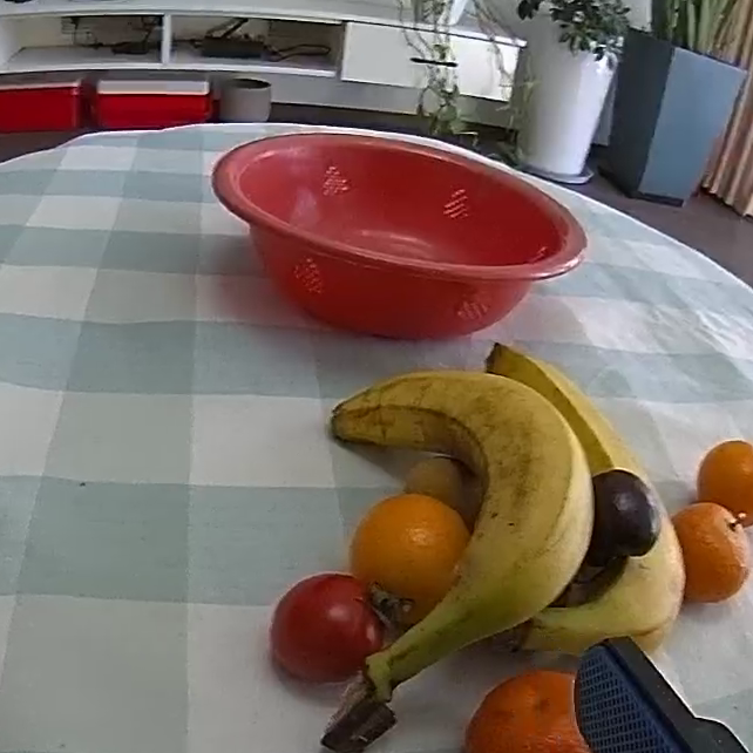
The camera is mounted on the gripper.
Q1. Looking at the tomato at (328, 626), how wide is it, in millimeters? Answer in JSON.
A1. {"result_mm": 32}

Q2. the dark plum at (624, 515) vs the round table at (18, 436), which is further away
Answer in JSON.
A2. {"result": "round table"}

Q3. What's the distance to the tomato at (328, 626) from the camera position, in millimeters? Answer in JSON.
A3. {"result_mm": 193}

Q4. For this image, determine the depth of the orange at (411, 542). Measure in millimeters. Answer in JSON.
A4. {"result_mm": 209}

